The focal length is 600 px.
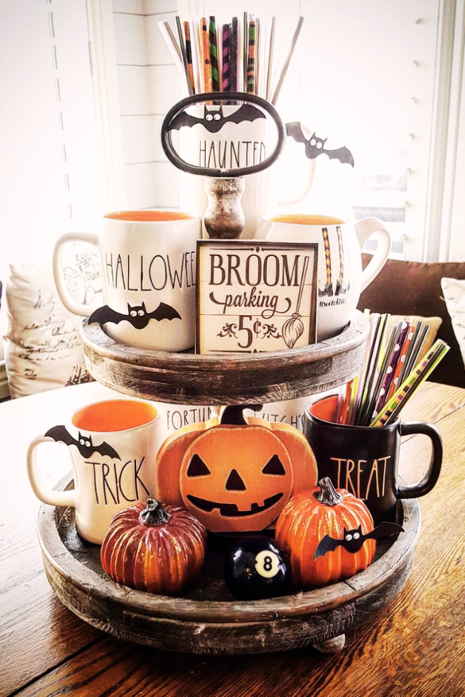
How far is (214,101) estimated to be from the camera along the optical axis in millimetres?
640

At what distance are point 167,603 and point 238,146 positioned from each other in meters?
0.48

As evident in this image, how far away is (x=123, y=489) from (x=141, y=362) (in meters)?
0.18

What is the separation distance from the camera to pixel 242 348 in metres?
0.59

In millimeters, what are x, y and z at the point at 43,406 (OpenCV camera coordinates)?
(-377, 116, 1190)

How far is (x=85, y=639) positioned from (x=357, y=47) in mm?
2218

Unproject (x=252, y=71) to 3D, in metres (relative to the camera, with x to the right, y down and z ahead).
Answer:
(0.02, -0.29, 0.62)

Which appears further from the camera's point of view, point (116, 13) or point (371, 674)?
point (116, 13)

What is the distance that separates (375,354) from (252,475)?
21cm

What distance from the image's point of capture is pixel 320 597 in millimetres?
552

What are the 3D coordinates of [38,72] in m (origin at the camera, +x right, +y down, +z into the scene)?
(-0.78, -1.11, 2.39)

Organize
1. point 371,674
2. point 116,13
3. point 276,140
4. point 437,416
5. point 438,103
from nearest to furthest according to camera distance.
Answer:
point 371,674 → point 276,140 → point 437,416 → point 438,103 → point 116,13

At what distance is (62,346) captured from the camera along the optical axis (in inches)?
84.8

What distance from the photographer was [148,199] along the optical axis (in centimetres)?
301

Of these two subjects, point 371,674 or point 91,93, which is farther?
point 91,93

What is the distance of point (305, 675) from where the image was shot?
21.0 inches

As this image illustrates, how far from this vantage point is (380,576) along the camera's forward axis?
58cm

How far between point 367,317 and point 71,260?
1.79 metres

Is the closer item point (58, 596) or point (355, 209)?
point (58, 596)

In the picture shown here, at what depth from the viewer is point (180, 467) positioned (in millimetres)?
678

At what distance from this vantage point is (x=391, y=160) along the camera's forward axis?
228cm

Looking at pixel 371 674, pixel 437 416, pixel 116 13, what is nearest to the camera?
pixel 371 674

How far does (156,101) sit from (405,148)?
128 centimetres
